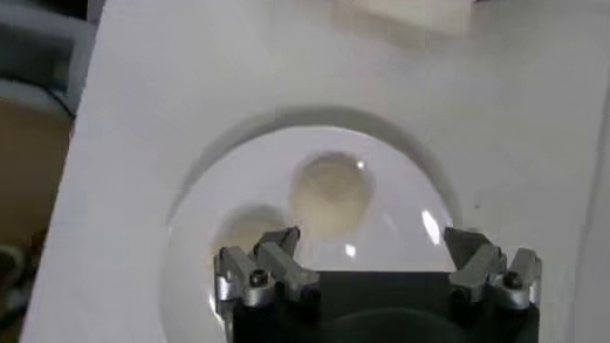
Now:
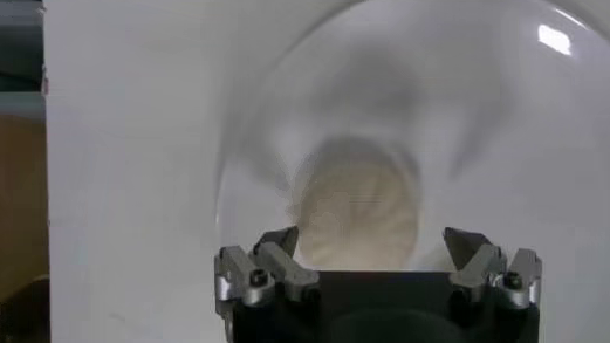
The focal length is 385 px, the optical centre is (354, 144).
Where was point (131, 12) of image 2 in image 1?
[138, 102]
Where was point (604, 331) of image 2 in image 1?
out of view
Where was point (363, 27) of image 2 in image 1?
[288, 139]
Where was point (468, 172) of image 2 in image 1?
[344, 242]
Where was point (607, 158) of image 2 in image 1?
[436, 247]
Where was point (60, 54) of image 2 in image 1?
[84, 121]
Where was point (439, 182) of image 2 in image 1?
[323, 246]
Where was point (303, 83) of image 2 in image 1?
[243, 169]
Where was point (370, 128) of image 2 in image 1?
[283, 203]
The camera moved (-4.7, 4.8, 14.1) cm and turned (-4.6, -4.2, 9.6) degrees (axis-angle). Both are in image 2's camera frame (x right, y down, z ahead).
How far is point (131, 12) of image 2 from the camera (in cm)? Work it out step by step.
Match in image 1: (138, 102)
Lens distortion: small
With the camera's turn undone = (138, 102) rotated by (4.6, 4.2, -9.6) degrees = (166, 106)
Parallax in y = 106 - 12 = 94 px
Pixels from centre = 106 - 144 = -38 px
Depth = (focal length * move down - pixels from centre * move ahead) / parallax = (385 * 4.8 - (-38) * 14.1) / 94 = (1848 - (-535.8)) / 94 = 2383.8 / 94 = 25.4 cm
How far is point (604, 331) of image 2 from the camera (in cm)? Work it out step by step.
Match in image 1: out of view, so can't triangulate
Depth: about 27.4 cm
